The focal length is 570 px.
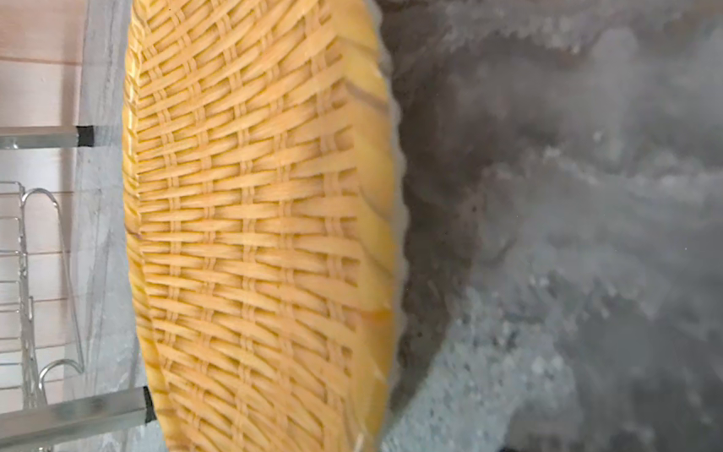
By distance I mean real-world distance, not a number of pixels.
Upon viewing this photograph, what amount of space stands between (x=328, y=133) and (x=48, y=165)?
1.600 ft

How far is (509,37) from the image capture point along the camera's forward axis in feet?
0.311

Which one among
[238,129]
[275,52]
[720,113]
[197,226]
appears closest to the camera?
[720,113]

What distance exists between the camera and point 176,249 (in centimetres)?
20.5

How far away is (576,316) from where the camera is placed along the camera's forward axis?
93 millimetres

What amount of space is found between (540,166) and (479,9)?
1.09 inches

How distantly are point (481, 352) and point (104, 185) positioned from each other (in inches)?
14.13

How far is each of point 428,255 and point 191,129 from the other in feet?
0.336

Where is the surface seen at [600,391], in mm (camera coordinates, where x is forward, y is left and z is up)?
(91, -34, -22)

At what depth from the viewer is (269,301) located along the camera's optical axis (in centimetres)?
15.3

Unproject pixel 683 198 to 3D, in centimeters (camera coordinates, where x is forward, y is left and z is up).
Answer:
(7.8, -4.0, 0.4)

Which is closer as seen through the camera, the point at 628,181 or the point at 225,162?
the point at 628,181

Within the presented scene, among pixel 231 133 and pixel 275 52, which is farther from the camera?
pixel 231 133

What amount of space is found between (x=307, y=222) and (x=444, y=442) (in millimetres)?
52

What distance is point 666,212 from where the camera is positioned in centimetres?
8.0

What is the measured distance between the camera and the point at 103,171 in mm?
391

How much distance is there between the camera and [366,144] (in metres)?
0.087

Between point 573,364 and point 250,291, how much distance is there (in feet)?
0.308

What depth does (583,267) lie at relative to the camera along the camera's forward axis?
0.091 m

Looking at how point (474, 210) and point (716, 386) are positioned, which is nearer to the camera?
point (716, 386)

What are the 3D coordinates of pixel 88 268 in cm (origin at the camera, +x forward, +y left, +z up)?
(47.5, 24.2, -3.4)

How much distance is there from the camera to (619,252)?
0.282ft

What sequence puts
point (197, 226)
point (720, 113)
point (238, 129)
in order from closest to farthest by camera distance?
1. point (720, 113)
2. point (238, 129)
3. point (197, 226)
